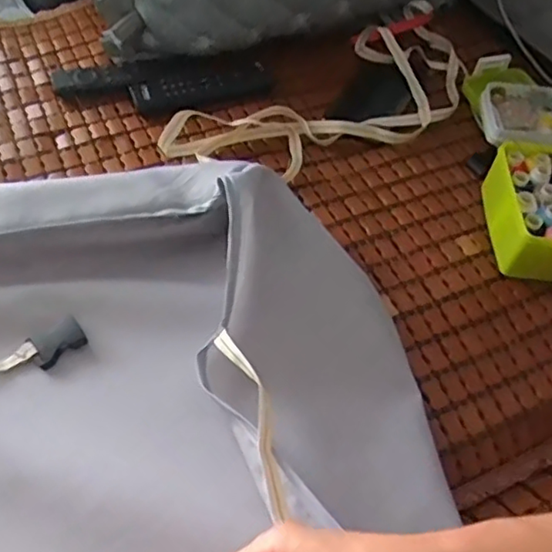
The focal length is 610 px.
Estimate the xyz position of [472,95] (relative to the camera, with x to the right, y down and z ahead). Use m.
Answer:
(0.233, -0.215, 0.728)

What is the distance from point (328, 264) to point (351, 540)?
0.281 m

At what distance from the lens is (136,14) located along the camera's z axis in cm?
68.1

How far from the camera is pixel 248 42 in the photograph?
727mm

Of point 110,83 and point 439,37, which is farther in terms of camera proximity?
point 439,37

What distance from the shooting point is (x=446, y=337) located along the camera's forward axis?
0.543 metres

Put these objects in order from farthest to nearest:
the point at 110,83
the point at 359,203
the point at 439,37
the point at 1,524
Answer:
the point at 439,37 → the point at 110,83 → the point at 359,203 → the point at 1,524

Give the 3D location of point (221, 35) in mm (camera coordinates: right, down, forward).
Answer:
(-64, -282, 718)

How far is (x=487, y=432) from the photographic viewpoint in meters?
0.508

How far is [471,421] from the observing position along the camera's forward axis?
511 mm

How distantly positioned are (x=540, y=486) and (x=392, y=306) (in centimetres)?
19.0

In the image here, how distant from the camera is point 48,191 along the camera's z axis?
52.4 cm

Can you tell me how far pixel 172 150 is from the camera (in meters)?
0.641

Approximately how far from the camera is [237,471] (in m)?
0.415

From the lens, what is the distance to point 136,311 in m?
0.502

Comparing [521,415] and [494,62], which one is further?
[494,62]

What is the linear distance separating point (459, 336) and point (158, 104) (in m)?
0.400

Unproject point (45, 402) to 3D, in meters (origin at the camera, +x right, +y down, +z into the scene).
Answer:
(-0.171, 0.093, 0.456)

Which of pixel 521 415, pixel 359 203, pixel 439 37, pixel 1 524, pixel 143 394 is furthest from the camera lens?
pixel 439 37

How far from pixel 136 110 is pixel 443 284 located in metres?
0.380

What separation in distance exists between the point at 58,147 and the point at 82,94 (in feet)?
0.276

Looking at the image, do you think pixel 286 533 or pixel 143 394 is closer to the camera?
pixel 286 533

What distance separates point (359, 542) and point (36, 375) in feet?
0.969
